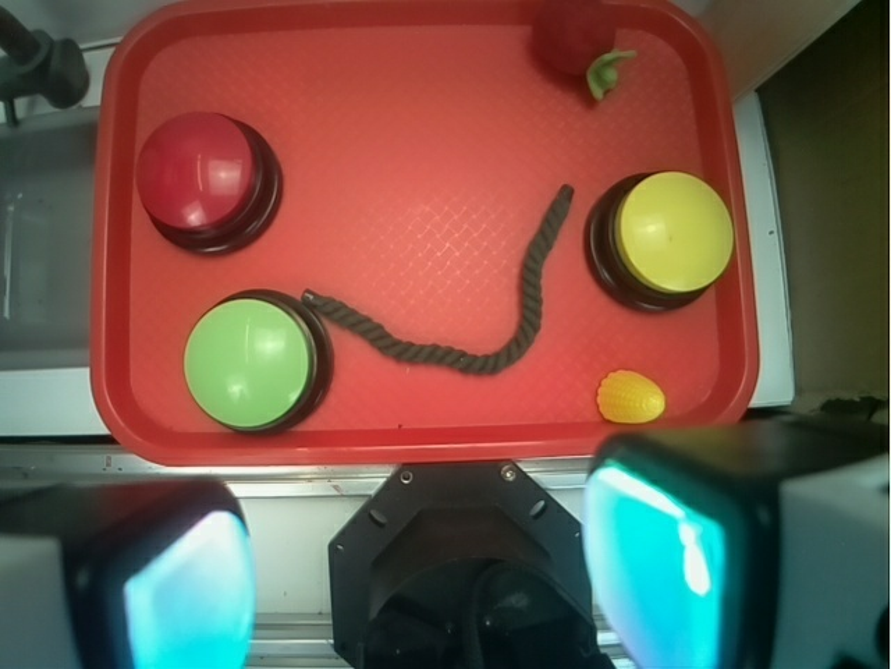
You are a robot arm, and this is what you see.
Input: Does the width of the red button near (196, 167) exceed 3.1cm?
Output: Yes.
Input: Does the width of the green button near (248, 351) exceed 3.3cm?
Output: Yes.
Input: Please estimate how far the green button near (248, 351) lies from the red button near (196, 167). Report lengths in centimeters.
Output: About 10.8cm.
